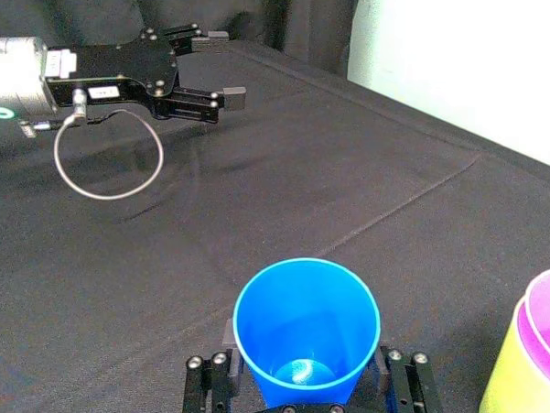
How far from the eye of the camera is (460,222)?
31.1 cm

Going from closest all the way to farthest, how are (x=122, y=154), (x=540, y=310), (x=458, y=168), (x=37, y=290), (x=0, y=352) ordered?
(x=540, y=310) < (x=0, y=352) < (x=37, y=290) < (x=458, y=168) < (x=122, y=154)

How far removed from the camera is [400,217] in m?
0.321

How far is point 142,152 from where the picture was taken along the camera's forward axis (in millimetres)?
426

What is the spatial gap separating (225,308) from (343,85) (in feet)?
1.390

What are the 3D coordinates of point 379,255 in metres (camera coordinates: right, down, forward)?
(0.084, 0.039, 0.287)

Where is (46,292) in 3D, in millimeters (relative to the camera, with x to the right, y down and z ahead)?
(-174, 66, 273)

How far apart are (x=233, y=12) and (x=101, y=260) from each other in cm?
61.7

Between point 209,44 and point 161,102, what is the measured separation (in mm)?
89

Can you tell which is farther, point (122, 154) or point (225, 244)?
point (122, 154)

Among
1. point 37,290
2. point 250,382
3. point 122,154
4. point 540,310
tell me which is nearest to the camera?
point 540,310

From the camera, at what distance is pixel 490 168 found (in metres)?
0.372

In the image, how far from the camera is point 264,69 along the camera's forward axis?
62.8 cm

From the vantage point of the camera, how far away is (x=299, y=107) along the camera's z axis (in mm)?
505

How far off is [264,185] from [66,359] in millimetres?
220

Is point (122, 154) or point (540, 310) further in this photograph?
point (122, 154)

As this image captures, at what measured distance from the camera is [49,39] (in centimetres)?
63.1

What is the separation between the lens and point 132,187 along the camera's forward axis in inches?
14.68

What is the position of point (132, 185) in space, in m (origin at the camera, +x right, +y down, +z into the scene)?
(-0.148, -0.022, 0.376)

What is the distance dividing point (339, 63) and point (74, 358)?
71.5 cm

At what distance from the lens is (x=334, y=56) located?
771mm

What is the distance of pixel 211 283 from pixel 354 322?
0.132 meters

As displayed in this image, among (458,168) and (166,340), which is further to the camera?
(458,168)
